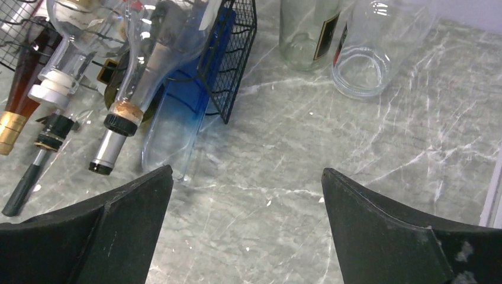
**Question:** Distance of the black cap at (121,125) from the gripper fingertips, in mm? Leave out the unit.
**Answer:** 151

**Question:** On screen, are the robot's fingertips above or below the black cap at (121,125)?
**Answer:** below

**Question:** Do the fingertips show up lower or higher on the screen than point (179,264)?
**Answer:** higher

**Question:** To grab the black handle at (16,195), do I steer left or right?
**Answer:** left

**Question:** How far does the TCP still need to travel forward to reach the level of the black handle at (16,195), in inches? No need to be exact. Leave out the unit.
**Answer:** 4

